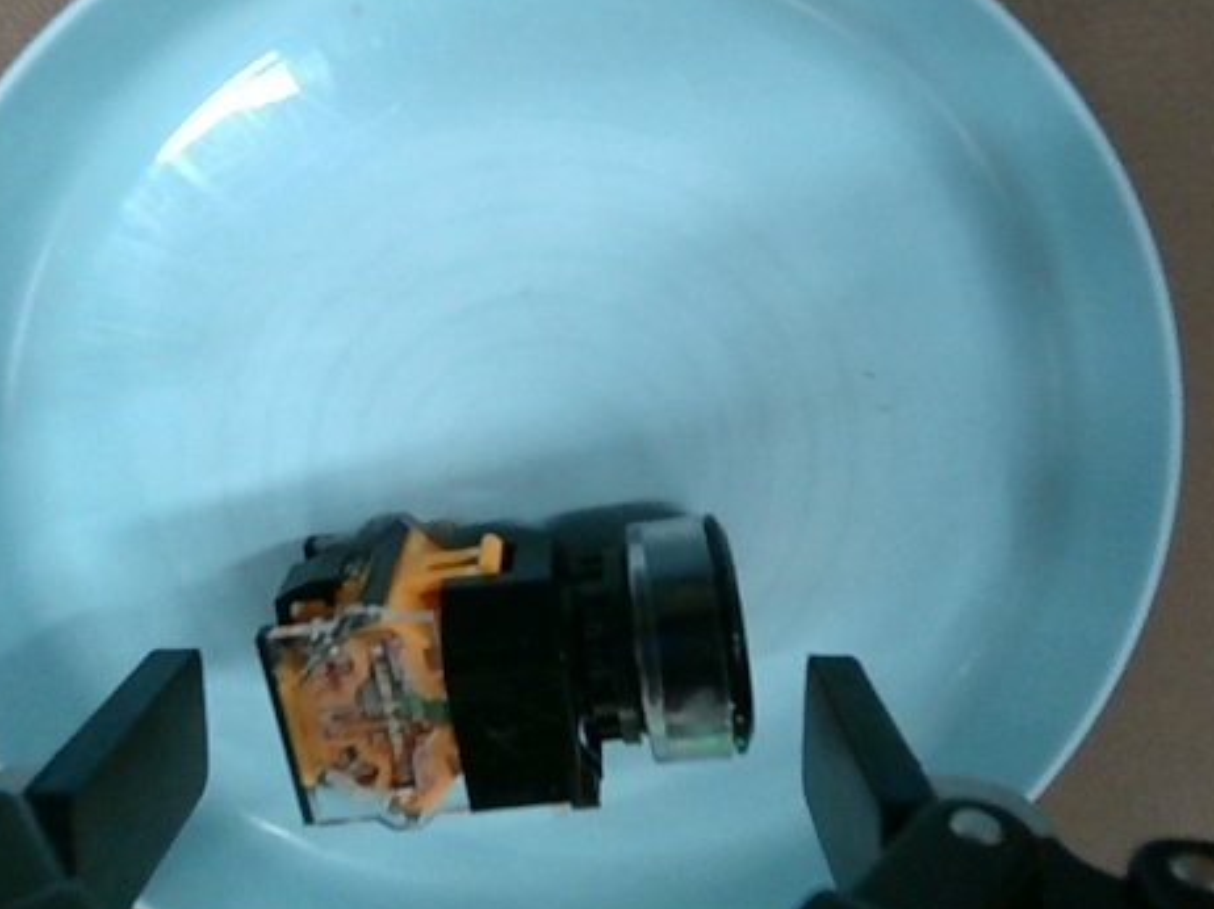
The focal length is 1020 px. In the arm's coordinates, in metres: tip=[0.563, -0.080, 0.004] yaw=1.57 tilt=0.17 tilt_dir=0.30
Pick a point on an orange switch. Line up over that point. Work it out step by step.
Orange switch: at (503, 668)
Going straight down, the gripper lands at: (504, 708)
Offset right in the picture: about 0.001 m
Offset up in the picture: about 0.022 m
Picture right, in the arm's axes = (cos(yaw), sin(yaw)) = (cos(1.57), sin(1.57)) = (0.001, 1.000)
Picture up, in the arm's axes = (-sin(yaw), cos(yaw)) = (-1.000, 0.001)
Move = offset right * picture right + offset up * picture up = 0.001 * (0.001, 1.000) + 0.022 * (-1.000, 0.001) = (-0.022, 0.001) m
Target = tip + move = (0.563, -0.080) + (-0.022, 0.001) = (0.541, -0.079) m
Distance to move = sqrt((-0.022)^2 + 0.001^2) = 0.022 m
Already lined up (within 0.02 m)? 0.022 >= 0.02, so no
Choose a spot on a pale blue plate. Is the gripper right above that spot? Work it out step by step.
Pale blue plate: at (511, 156)
Going straight down, the gripper lands at: (504, 708)
Offset right in the picture: about 0.004 m
Offset up in the picture: about 0.088 m
Picture right, in the arm's axes = (cos(yaw), sin(yaw)) = (cos(1.57), sin(1.57)) = (0.001, 1.000)
Picture up, in the arm's axes = (-sin(yaw), cos(yaw)) = (-1.000, 0.001)
Move = offset right * picture right + offset up * picture up = 0.004 * (0.001, 1.000) + 0.088 * (-1.000, 0.001) = (-0.088, 0.004) m
Target = tip + move = (0.563, -0.080) + (-0.088, 0.004) = (0.475, -0.076) m
Distance to move = sqrt((-0.088)^2 + 0.004^2) = 0.088 m
Lined up (within 0.02 m)? 0.088 >= 0.02, so no
